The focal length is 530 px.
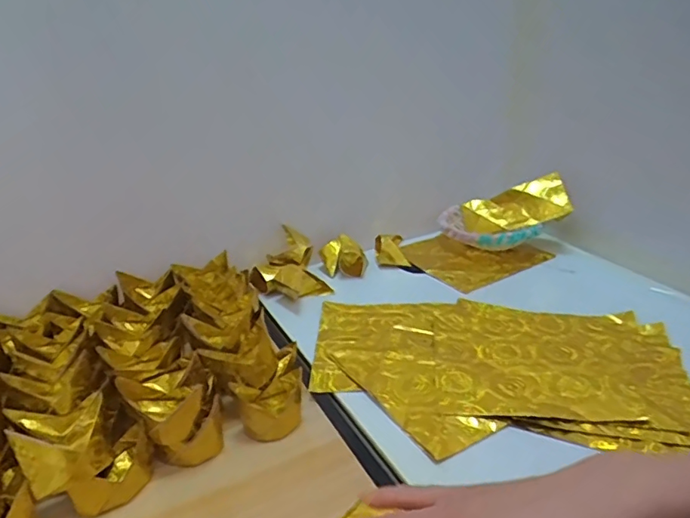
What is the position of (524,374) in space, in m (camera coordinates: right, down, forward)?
(0.146, 0.094, 0.429)

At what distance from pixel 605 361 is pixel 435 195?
1.048 ft

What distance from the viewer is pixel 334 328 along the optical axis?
51.5 centimetres

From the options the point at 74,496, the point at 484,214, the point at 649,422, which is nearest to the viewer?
the point at 74,496

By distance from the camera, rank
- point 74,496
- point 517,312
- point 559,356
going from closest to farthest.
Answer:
point 74,496 < point 559,356 < point 517,312

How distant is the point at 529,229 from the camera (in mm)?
614

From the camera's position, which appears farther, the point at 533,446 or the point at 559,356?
the point at 559,356

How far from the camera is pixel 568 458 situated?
36.5 centimetres

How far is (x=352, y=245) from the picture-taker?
606 mm

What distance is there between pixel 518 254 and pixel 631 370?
0.242 meters

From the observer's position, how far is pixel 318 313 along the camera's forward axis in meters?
0.537

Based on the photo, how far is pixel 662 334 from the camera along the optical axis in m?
0.474

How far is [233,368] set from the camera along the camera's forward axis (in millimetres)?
415

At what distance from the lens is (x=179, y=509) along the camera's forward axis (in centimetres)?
35.3

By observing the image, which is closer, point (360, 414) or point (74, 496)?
point (74, 496)

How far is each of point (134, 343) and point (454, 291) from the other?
329 mm

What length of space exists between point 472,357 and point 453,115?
25.0 centimetres

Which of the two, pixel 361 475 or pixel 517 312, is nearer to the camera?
pixel 361 475

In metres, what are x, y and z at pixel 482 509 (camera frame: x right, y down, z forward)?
(0.066, 0.120, 0.253)

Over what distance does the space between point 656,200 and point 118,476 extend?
1.634 ft

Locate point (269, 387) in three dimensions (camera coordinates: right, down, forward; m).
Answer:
(-0.060, 0.103, 0.424)

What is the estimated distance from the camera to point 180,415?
0.369 metres

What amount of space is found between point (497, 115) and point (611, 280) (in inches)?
9.28
